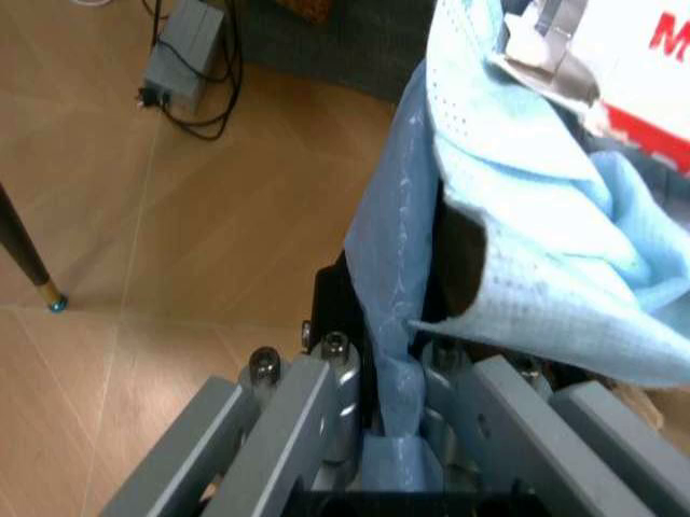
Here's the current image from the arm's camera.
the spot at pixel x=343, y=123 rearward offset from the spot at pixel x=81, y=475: 39.0 cm
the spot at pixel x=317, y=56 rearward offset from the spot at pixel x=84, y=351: 30.0 cm
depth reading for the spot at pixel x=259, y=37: 100.8 cm
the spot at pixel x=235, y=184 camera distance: 92.9 cm
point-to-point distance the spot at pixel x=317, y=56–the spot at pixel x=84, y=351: 82.2 cm
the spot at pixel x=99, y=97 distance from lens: 90.2 cm
